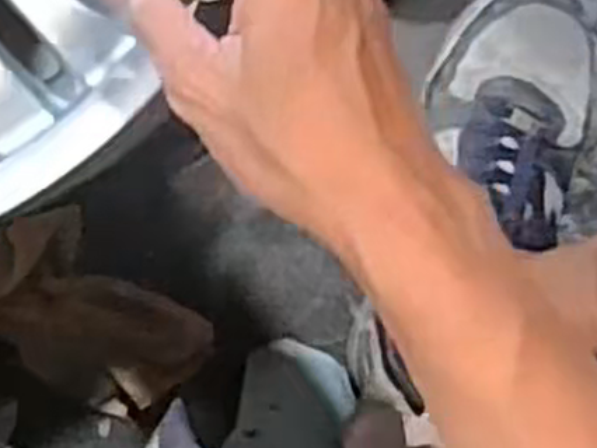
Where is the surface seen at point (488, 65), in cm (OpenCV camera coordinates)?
(10.7, -9.0, 61.2)

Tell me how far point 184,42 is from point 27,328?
0.341 meters

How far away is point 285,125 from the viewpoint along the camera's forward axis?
33.5 cm

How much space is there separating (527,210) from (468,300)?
0.285m

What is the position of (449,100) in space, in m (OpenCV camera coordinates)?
(0.085, -0.070, 0.614)

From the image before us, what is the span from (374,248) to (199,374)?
0.334 m

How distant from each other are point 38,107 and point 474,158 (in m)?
0.248

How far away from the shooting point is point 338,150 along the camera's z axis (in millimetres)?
331

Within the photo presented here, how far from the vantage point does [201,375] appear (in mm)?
645

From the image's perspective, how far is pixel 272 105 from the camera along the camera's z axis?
0.337m

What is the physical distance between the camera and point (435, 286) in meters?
0.326

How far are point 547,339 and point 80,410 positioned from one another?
0.406 metres

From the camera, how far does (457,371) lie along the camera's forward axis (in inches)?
12.79

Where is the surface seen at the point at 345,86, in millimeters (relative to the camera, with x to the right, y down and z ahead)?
(15, -43, 335)

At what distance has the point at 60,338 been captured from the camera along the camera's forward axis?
0.650 meters

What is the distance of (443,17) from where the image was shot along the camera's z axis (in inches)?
26.07

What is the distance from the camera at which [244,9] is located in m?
0.344
